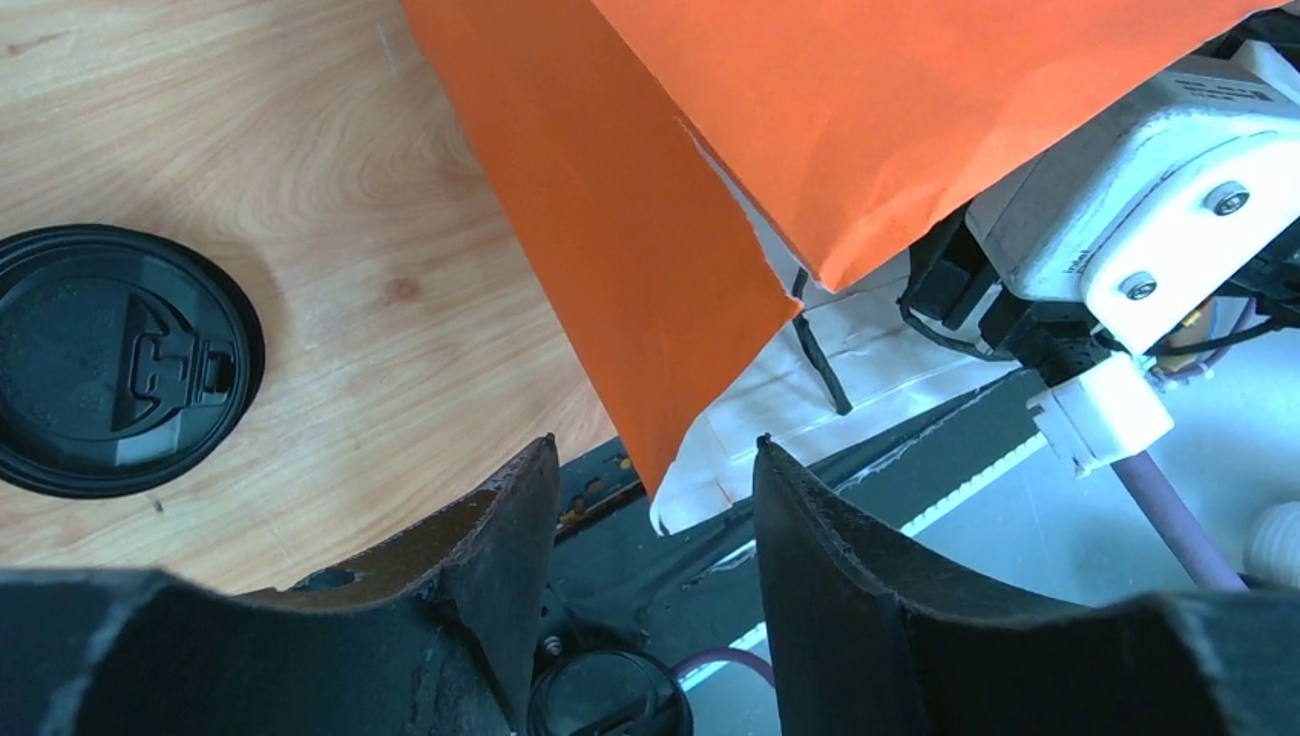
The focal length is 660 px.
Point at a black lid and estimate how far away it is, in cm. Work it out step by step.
Pixel: (132, 348)
Opposite edges: (132, 232), (132, 492)
Apparent span = 492 − 232 = 260 px
Physical span ≈ 9.3 cm
Distance = focal length × physical span ÷ apparent span = 660 × 9.3 ÷ 260 = 23.6 cm
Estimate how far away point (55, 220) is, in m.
0.258
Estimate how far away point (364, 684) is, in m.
0.051
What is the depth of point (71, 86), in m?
0.253
